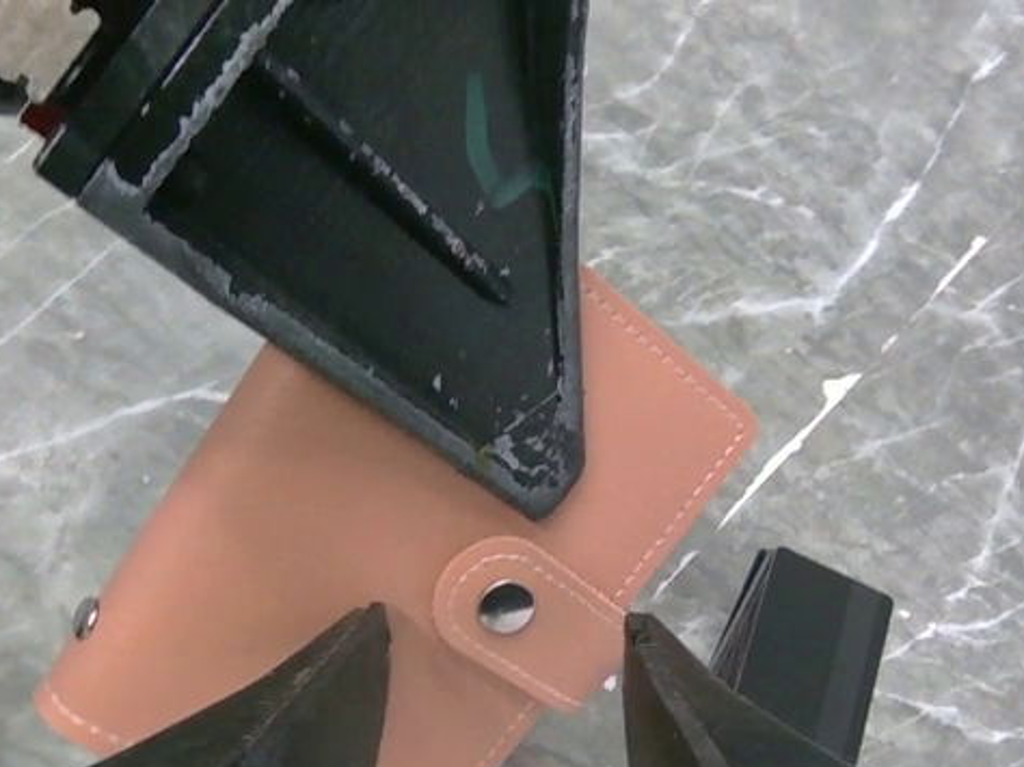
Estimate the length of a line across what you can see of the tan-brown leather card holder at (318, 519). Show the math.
Physical size ~ 7.9 cm
Edge pixels: (211, 428), (601, 681)
Size in pixels = sqrt((601 - 211)**2 + (681 - 428)**2) = 465 px
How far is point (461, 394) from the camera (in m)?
0.136
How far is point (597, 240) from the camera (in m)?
0.382
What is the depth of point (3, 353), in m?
0.307
